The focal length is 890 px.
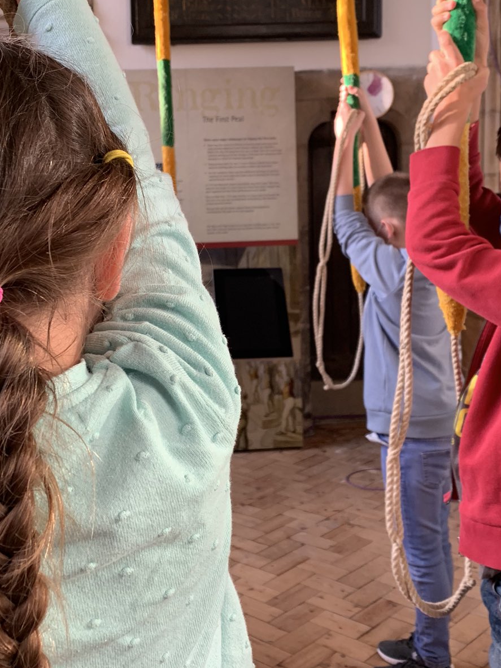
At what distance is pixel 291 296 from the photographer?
4685 mm

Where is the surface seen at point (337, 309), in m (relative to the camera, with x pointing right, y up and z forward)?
(0.48, 0.14, 4.94)

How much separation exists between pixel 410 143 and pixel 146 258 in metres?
4.22

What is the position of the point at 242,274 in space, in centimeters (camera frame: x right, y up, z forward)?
(-4, 31, 465)

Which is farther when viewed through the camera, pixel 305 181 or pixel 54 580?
pixel 305 181

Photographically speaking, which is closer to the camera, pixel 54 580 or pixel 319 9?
pixel 54 580

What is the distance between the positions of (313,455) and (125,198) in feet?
12.8

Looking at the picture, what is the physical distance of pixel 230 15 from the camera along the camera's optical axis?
15.2ft

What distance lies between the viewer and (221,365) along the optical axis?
2.35 feet

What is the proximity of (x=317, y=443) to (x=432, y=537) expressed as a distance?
245cm

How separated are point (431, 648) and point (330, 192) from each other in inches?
47.4

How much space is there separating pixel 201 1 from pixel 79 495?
444cm

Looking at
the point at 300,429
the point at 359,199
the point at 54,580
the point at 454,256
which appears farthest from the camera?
the point at 300,429

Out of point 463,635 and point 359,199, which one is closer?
point 359,199

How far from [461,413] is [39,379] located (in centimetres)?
99

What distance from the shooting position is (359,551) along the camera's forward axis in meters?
3.28

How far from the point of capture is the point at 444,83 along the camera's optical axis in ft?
3.66

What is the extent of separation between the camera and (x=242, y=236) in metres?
4.64

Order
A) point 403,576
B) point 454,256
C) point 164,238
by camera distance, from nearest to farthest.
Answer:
point 164,238 < point 454,256 < point 403,576

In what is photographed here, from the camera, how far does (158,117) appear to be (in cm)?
467

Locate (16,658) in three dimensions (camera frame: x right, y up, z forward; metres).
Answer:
(-0.14, -0.19, 0.53)

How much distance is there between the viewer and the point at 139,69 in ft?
15.1

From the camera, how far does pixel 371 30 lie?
4.64 meters
